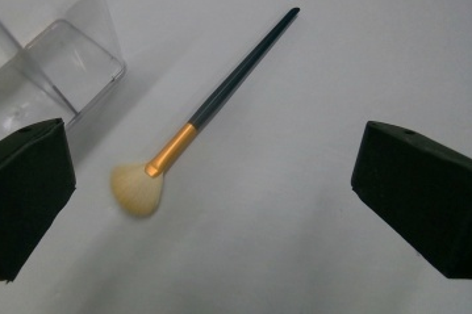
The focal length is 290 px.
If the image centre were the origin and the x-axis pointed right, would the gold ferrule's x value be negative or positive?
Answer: negative
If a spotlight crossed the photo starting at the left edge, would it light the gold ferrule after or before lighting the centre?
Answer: before
